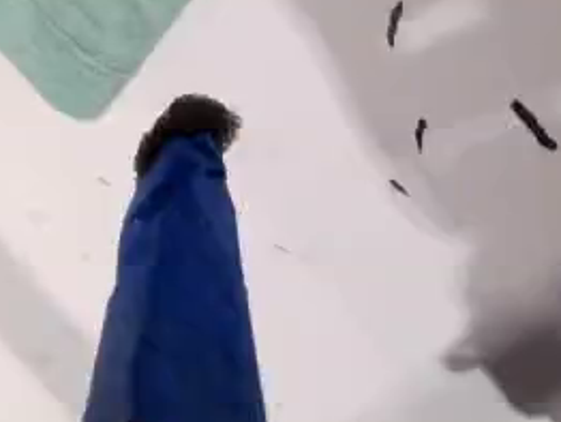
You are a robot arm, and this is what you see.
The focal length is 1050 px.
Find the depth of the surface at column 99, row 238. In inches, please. ~11.7 in
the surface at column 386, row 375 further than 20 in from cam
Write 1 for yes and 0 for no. 0
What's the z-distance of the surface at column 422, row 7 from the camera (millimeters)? ~228 mm
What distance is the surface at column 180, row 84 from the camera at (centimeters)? ~25.6 cm
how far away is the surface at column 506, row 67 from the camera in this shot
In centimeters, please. ~23.3 cm
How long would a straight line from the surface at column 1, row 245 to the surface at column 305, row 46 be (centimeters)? ~12.4 cm
